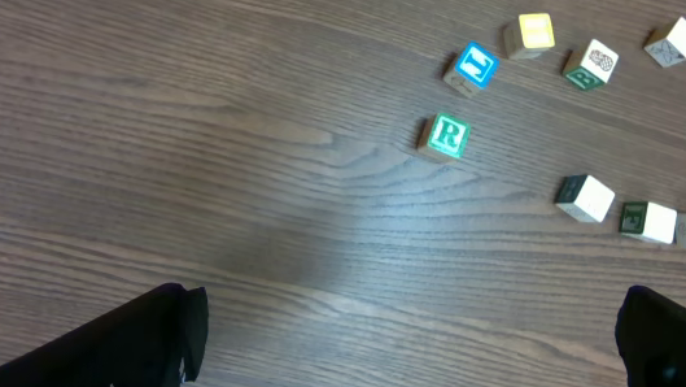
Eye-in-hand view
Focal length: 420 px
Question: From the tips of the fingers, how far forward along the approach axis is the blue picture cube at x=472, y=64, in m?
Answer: about 0.274 m

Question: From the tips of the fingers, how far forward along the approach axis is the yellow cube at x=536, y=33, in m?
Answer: about 0.303 m

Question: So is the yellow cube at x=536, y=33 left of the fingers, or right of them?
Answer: right

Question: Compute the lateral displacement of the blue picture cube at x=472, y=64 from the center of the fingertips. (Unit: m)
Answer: right by 0.065 m

